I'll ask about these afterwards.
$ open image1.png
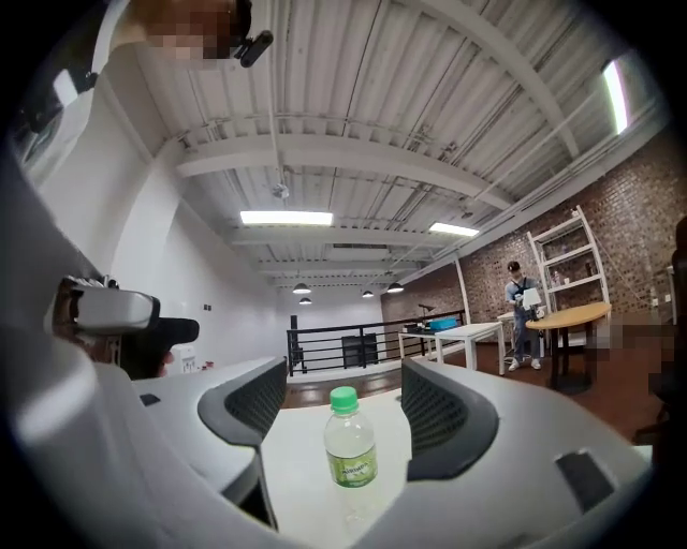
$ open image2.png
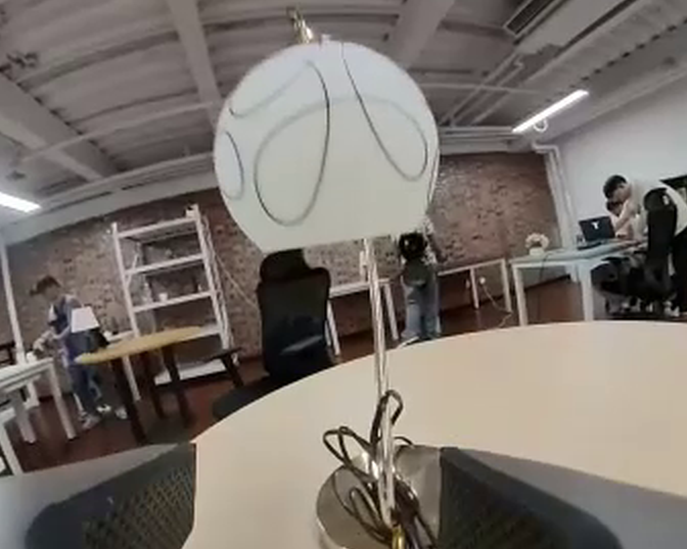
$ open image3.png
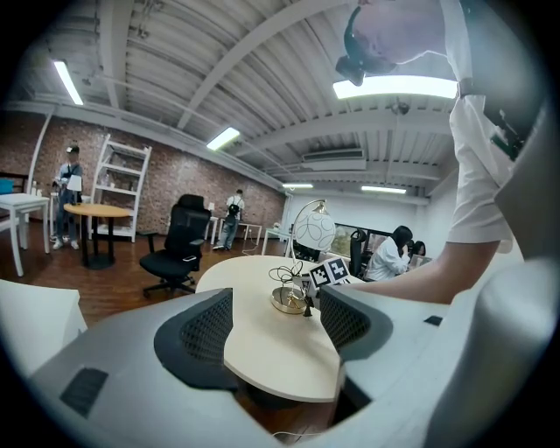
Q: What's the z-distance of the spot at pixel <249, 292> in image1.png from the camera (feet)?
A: 13.3ft
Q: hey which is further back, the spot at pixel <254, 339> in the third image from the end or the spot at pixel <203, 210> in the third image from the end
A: The spot at pixel <254, 339> in the third image from the end
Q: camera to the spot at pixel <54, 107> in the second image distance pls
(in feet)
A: 6.3ft
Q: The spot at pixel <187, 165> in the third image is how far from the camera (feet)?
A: 10.3ft
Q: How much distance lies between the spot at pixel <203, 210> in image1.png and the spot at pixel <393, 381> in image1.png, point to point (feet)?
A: 14.4ft
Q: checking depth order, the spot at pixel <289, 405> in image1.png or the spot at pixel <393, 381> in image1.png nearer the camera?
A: The spot at pixel <289, 405> in image1.png
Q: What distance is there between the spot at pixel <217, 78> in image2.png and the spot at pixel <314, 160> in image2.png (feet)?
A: 10.6ft
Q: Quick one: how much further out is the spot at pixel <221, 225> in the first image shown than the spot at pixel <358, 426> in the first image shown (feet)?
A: 8.4ft
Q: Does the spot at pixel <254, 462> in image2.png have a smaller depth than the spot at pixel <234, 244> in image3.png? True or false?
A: True
